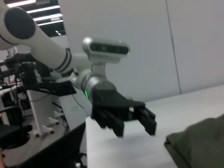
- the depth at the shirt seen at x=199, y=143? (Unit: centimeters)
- 41.9 cm
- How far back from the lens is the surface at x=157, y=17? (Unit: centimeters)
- 82.9 cm
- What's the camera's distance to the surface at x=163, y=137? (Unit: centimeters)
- 50.9 cm
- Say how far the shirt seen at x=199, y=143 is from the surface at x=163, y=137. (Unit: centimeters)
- 10.3 cm
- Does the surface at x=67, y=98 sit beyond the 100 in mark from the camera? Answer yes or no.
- no
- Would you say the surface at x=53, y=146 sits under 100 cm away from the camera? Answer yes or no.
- yes
